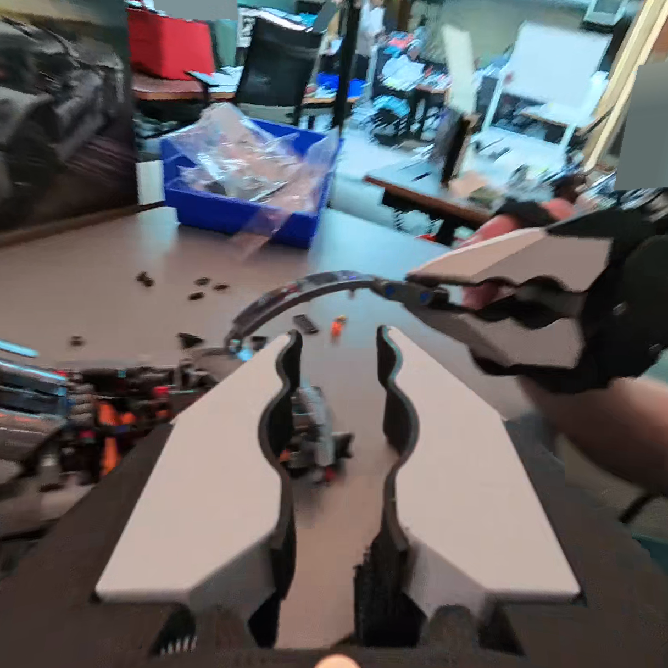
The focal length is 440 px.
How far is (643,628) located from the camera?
0.176 feet

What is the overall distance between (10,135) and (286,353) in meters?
0.531

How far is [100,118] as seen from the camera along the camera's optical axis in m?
0.566

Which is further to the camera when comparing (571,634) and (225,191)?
(225,191)

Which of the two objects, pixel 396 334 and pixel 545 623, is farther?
pixel 396 334

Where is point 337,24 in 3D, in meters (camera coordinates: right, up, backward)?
(0.049, 3.274, -5.136)

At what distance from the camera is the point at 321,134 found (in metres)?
0.793

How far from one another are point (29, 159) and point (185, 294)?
0.236 meters

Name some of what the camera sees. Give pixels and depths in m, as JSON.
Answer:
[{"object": "blue bin", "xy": [246, 205], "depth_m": 0.581}, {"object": "small grey sub-assembly", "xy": [318, 428], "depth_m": 0.286}]

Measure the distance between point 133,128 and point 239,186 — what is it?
14.8 cm

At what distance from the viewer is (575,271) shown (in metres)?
0.211

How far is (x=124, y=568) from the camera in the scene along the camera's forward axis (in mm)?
63

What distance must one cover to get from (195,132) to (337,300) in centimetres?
29.5

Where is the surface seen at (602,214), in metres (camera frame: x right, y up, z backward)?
(0.124, 0.054, -0.209)

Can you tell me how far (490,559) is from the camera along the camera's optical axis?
6.3 cm

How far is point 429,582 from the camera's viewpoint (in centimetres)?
6.4

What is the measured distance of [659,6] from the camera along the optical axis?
4.543m
